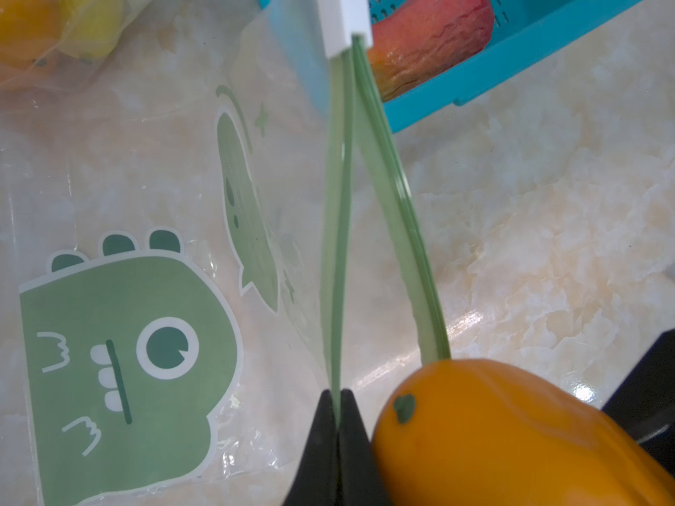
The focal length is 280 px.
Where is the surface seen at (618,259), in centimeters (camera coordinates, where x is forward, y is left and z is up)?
(26.5, -26.3, -0.6)

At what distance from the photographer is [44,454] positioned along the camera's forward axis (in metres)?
0.207

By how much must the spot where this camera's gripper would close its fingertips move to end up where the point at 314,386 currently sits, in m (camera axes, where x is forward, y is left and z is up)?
(0.134, 0.019, -0.052)

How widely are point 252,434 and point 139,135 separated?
23.1 cm

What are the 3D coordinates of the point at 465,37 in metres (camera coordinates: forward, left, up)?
(0.194, -0.089, 0.140)

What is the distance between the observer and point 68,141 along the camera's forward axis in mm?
205

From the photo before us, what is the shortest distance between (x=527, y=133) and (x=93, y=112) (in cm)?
35.3

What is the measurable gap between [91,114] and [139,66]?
48 mm

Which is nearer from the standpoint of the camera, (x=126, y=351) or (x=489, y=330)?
(x=126, y=351)

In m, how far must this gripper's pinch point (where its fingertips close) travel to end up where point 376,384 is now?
0.154

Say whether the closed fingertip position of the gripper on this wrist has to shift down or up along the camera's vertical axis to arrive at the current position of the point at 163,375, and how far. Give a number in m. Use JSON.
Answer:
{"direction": "down", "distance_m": 0.038}

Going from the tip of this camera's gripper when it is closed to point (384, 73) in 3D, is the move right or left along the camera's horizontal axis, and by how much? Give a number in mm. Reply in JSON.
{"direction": "right", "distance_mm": 31}

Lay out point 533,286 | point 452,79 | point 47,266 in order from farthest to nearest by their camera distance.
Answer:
1. point 533,286
2. point 47,266
3. point 452,79

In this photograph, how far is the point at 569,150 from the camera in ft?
0.845

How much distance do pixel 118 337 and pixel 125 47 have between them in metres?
0.202

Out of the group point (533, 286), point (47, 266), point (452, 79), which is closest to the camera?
point (452, 79)

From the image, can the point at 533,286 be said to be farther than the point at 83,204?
Yes

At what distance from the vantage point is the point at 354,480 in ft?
0.204

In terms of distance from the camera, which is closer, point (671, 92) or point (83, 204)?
point (83, 204)

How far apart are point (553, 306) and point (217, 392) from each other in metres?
0.295

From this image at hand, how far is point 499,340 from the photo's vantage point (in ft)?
0.824

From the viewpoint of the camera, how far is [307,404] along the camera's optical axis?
23.0cm

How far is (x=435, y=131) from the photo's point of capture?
241 millimetres

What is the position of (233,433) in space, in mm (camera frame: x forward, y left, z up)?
(223, 80, -131)

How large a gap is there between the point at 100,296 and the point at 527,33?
1.011 ft

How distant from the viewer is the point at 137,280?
8.38 inches

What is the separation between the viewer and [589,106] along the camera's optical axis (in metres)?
0.260
